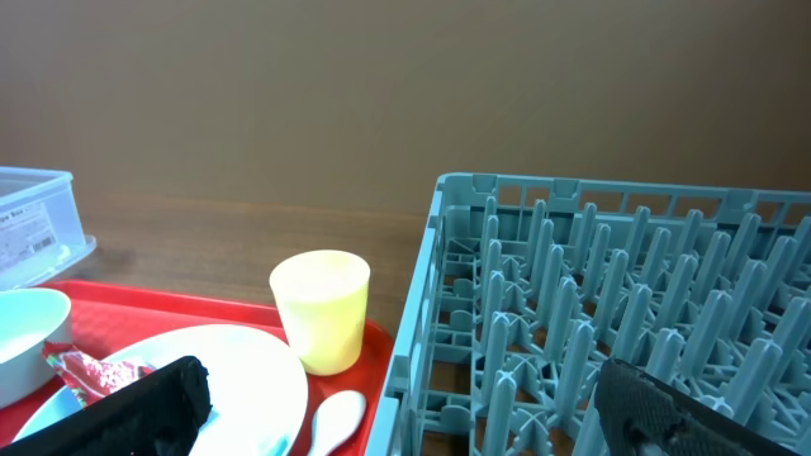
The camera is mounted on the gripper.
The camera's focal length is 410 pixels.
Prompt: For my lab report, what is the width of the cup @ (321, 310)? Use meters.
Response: Probably around 0.067 meters.

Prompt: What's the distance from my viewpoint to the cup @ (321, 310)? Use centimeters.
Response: 29.6 centimeters from the camera.

